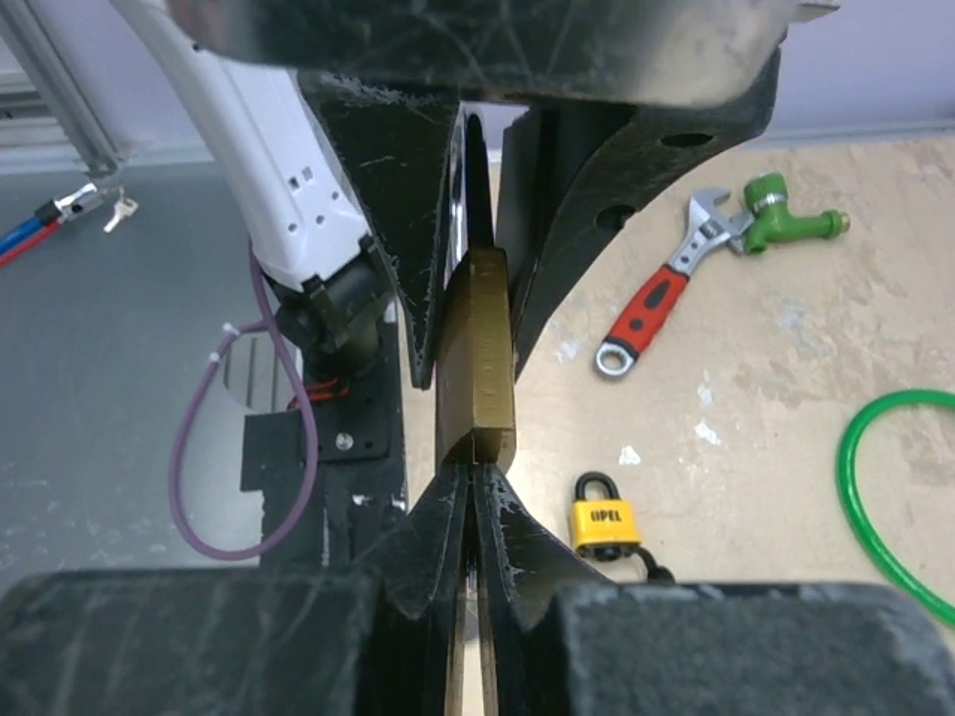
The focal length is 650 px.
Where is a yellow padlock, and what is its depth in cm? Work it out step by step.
Pixel: (606, 540)
Edges: (572, 516), (633, 516)
Size in the image = 633 − 572 = 61 px
Actual size ≈ 4.5 cm
Depth = focal length × actual size ÷ size in the image = 650 × 4.5 ÷ 61 = 48.0 cm
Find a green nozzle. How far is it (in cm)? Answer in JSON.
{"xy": [778, 227], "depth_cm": 61.9}
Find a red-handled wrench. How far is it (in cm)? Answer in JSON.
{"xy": [712, 230], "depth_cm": 62.7}
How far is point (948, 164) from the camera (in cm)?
69.5
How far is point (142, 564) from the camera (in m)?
0.472
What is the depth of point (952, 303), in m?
0.603
